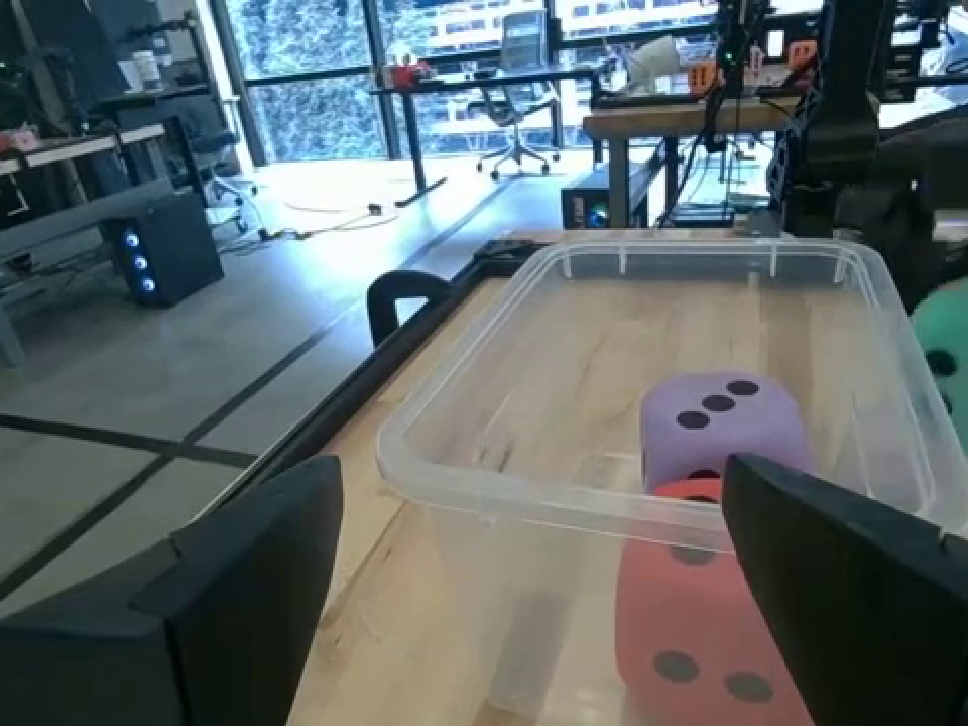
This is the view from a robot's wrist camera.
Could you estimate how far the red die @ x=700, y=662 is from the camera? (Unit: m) 0.233
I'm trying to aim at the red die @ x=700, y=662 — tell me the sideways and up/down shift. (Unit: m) right: 0.068; down: 0.123
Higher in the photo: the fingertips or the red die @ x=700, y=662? the fingertips
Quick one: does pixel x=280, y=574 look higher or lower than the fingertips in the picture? lower
